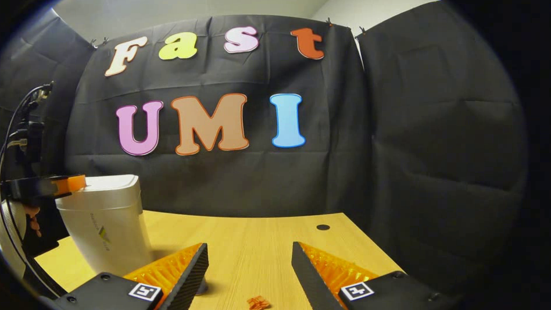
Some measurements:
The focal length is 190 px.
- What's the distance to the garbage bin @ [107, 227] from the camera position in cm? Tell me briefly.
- Looking through the camera, the garbage bin @ [107, 227] is about 23.6 centimetres away.
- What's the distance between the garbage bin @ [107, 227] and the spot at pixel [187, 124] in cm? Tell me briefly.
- The garbage bin @ [107, 227] and the spot at pixel [187, 124] are 66.4 centimetres apart.
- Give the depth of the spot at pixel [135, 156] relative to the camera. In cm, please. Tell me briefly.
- The distance from the camera to the spot at pixel [135, 156] is 77.2 centimetres.
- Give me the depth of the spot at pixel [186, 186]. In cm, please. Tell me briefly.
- In camera coordinates, the spot at pixel [186, 186] has a depth of 80.8 centimetres.
